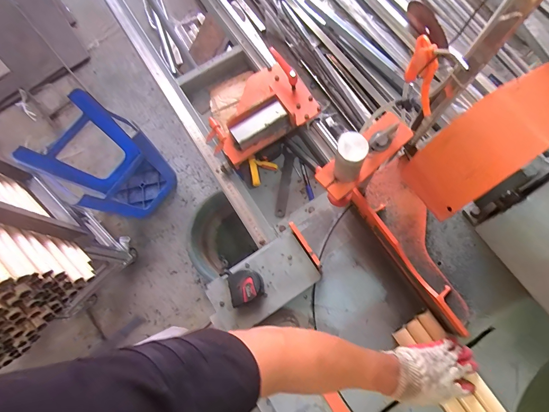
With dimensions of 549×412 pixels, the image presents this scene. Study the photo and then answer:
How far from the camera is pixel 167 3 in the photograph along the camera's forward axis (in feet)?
5.709

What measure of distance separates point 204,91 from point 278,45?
0.881 meters

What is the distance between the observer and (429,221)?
2.021ft

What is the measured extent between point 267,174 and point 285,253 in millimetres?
259

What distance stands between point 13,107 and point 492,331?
6.705 ft

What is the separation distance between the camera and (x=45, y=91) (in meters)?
1.603

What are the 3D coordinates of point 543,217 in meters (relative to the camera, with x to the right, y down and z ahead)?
(0.228, 0.010, 0.247)

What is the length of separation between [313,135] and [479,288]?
50.3 centimetres

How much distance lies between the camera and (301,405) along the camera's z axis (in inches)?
22.27

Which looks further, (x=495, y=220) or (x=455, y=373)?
(x=455, y=373)

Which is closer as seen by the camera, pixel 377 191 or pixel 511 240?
pixel 511 240

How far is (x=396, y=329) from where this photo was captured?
569 mm

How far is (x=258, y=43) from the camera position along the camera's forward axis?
1614 millimetres

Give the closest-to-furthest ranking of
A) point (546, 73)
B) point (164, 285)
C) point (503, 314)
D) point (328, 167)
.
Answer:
point (546, 73) → point (328, 167) → point (503, 314) → point (164, 285)

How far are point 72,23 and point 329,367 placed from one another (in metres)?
2.020

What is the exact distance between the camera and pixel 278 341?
33.7cm

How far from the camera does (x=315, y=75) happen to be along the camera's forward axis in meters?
1.506

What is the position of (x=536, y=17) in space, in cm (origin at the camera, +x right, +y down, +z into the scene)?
(104.3, -75.0, 116.2)

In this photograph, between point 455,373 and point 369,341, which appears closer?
point 455,373

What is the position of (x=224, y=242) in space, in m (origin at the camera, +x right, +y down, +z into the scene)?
(-0.206, 0.153, 1.351)

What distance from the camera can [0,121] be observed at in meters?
1.574

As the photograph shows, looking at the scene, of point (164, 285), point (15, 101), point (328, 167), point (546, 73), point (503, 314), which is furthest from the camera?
point (15, 101)

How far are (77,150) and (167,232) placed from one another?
582mm
